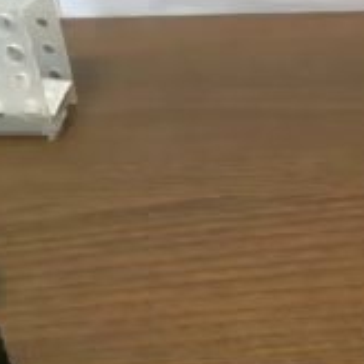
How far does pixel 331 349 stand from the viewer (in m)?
0.315

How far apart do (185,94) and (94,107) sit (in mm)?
61

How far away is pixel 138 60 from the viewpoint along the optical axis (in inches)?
22.48

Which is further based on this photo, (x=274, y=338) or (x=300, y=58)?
(x=300, y=58)

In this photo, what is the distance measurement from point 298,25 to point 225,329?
1.094 ft

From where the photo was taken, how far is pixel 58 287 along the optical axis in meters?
0.376

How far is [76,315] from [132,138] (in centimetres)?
15.1

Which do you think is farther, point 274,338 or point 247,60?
point 247,60

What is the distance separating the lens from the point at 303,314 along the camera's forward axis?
33.5cm

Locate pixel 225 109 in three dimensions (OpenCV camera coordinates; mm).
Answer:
(31, -49, 496)

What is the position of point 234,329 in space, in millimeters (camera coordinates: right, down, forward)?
(25, 66, 335)

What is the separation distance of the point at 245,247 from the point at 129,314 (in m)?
0.067

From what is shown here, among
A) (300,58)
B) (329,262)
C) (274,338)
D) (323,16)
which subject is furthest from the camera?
(323,16)

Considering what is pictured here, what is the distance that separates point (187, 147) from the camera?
1.520 ft

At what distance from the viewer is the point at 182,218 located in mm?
406

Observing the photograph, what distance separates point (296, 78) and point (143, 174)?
145mm

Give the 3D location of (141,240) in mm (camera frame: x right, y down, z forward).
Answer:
(-19, 30, 395)

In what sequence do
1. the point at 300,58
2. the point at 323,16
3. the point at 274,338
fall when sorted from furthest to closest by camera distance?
1. the point at 323,16
2. the point at 300,58
3. the point at 274,338

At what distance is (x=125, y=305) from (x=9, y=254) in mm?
77

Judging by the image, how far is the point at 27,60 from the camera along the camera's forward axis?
1.521 feet

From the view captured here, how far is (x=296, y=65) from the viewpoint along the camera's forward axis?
0.535 meters

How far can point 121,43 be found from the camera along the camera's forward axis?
0.601m
